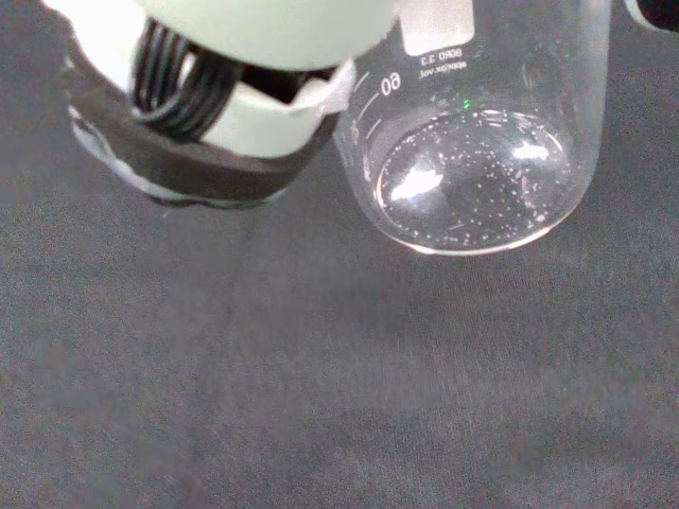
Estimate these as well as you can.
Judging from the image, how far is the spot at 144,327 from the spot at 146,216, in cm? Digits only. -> 5.3
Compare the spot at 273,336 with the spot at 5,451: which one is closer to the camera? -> spot at 5,451
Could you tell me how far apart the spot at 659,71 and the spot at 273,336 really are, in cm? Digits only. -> 26.2
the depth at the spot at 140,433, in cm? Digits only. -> 14.6
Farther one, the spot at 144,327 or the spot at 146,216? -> spot at 146,216
